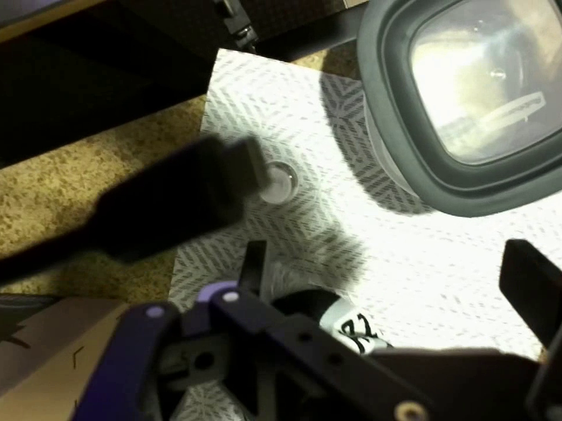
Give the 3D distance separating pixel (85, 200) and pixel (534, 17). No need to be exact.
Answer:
15 inches or so.
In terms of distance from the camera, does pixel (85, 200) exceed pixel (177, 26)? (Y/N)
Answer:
N.
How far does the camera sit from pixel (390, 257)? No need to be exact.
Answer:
Roughly 16 inches.
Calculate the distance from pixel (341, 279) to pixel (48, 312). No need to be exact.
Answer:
I'd say 10 inches.
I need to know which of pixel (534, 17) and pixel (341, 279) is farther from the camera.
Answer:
Pixel (341, 279) is further away.
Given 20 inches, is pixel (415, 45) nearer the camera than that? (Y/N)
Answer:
Y.
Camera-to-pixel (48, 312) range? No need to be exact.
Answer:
The camera is 15 inches from pixel (48, 312).
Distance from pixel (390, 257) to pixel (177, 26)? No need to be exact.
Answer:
They're about 37 inches apart.
